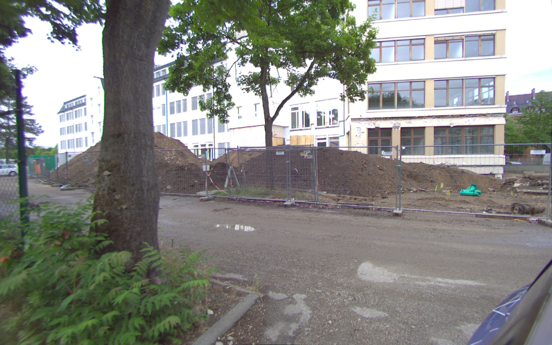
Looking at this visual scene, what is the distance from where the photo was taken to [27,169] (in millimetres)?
2785

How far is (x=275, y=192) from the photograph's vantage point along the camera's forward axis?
11.1m

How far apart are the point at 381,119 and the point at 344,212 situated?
67.8ft

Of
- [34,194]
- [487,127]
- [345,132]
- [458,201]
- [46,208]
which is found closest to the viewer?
[46,208]

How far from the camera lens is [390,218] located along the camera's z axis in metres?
7.79

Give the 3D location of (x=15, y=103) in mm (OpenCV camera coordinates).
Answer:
(-2445, -599, 2713)

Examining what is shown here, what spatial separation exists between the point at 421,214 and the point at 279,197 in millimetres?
4645

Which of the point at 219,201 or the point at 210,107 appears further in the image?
the point at 210,107

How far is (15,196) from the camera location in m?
2.77

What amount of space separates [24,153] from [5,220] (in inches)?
27.7

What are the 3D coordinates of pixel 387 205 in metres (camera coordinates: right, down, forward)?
(4.02, 1.21, 9.93)

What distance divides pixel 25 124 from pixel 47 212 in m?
1.01

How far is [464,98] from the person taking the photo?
101ft

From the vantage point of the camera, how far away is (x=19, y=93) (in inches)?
107

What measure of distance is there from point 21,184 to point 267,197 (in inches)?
324

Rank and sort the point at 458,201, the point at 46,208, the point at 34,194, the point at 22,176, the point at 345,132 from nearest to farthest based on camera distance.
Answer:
the point at 46,208 → the point at 34,194 → the point at 22,176 → the point at 458,201 → the point at 345,132

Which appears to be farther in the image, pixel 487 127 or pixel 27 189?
pixel 487 127

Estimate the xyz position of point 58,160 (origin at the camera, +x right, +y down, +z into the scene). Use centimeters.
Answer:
(-3063, -125, 4093)

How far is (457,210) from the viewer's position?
898cm

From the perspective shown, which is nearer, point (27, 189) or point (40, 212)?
point (40, 212)

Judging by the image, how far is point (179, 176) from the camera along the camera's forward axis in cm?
1430

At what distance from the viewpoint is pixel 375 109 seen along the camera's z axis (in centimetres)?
2658

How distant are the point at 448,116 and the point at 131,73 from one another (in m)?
29.2
